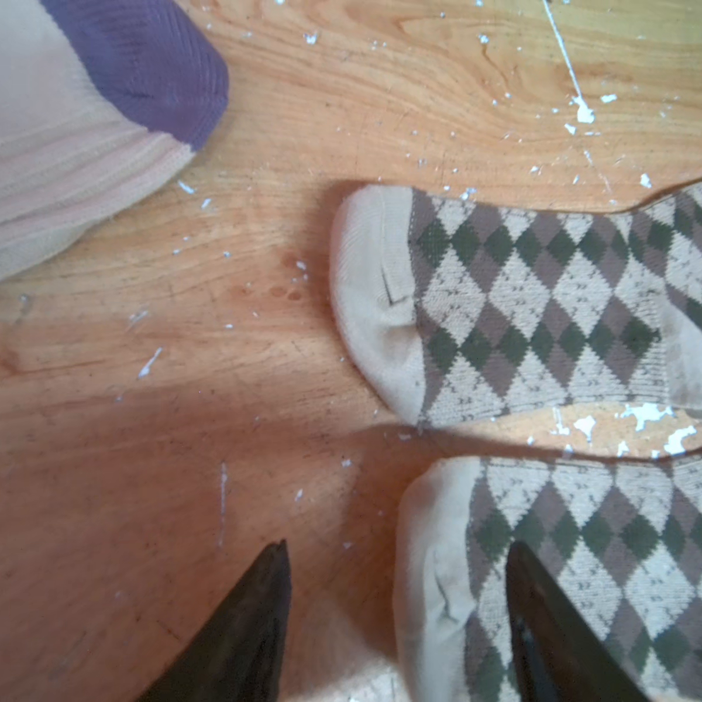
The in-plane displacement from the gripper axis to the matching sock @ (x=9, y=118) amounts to 11 centimetres left and 9 centimetres up.
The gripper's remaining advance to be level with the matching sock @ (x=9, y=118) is 6 centimetres.
